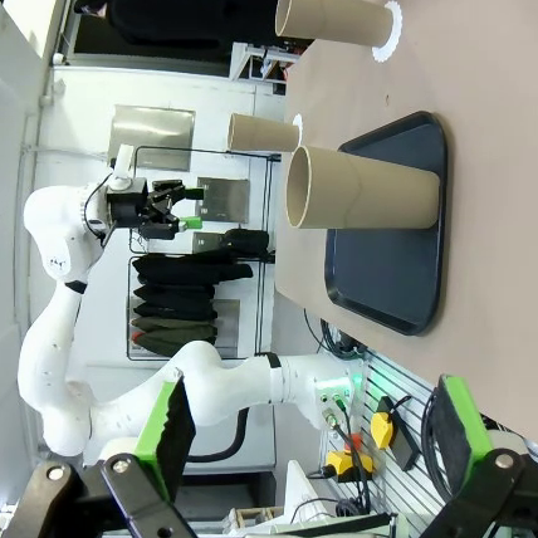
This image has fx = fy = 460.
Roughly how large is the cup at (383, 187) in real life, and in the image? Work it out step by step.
True span ≈ 16.8 cm
Edges: (287, 187), (439, 187)
Apparent span = 439 - 287 = 152 px
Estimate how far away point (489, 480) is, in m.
0.086
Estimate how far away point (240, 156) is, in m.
4.243
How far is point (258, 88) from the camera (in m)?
4.260
